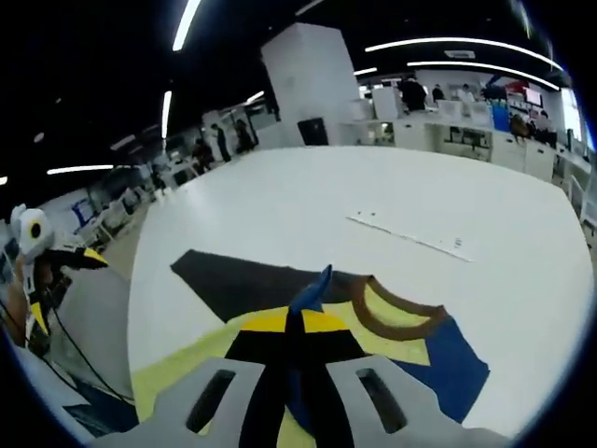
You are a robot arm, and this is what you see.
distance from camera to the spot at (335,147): 1089 millimetres
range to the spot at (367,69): 4328 millimetres
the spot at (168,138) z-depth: 4397 millimetres
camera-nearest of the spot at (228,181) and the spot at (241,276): The spot at (241,276)
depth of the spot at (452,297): 195 millimetres
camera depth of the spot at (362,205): 464 millimetres
